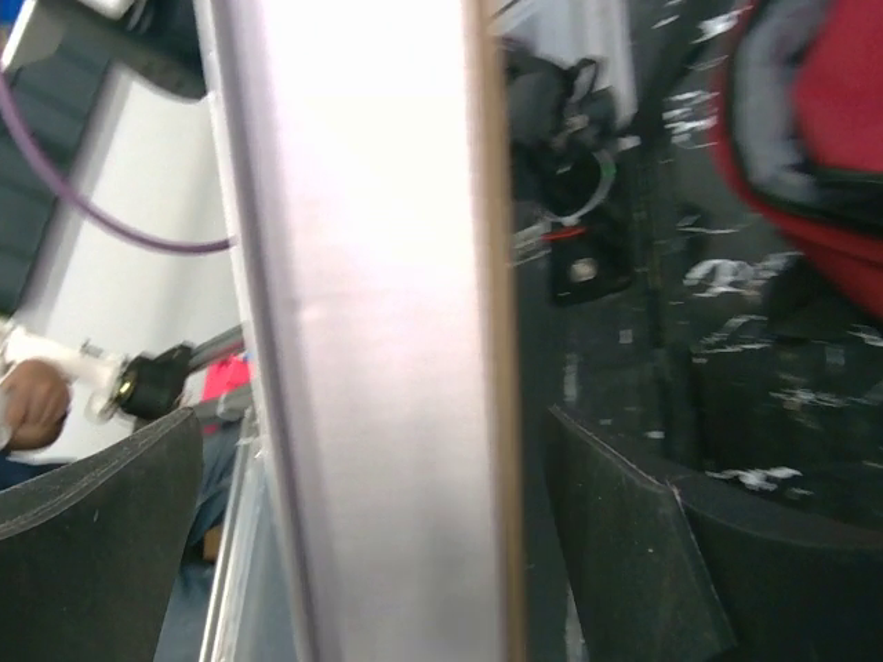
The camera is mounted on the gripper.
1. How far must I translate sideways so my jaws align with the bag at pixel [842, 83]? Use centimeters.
right by 25 cm
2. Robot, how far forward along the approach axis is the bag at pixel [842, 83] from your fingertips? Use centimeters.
22 cm
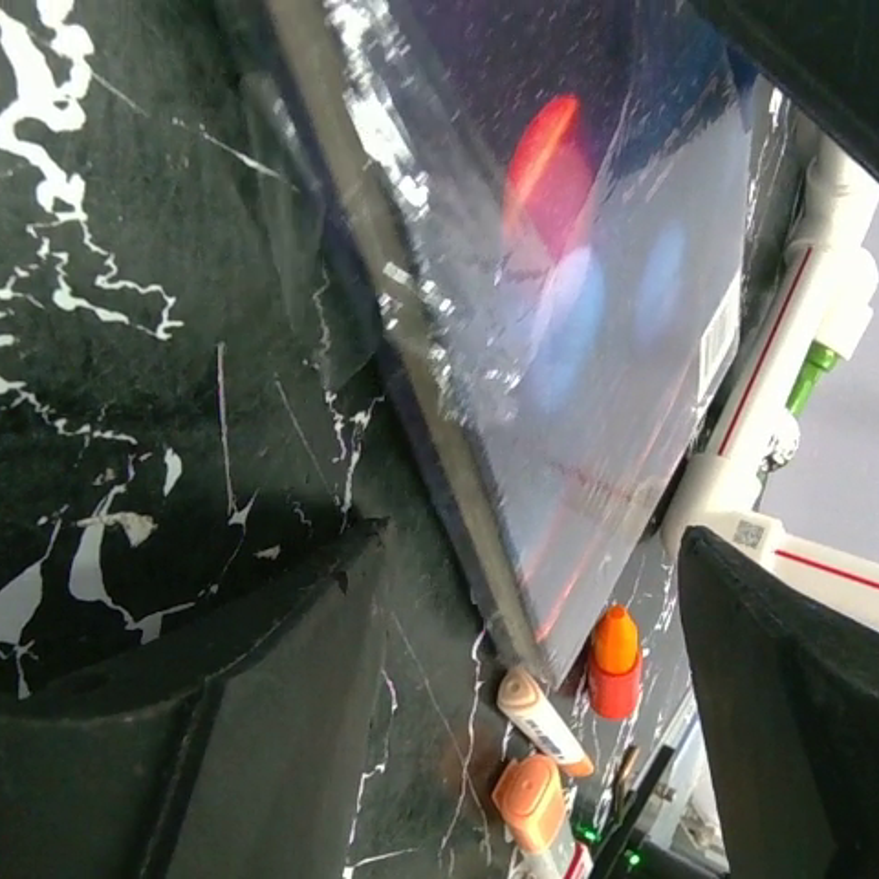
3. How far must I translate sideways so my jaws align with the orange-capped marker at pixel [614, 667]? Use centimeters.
right by 3 cm
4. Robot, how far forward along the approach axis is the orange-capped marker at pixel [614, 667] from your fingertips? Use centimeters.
5 cm
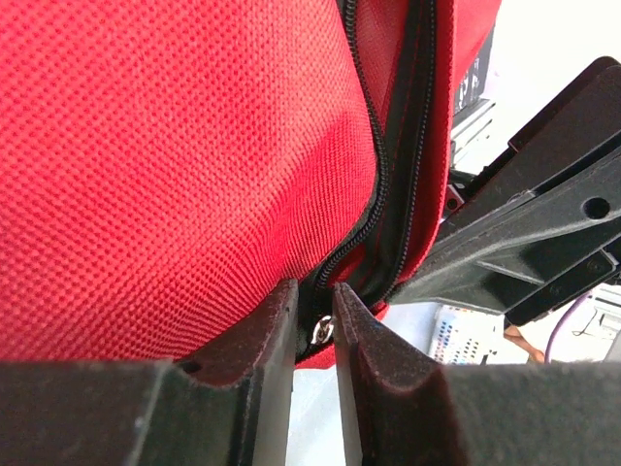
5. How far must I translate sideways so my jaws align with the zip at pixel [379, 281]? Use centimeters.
right by 2 cm
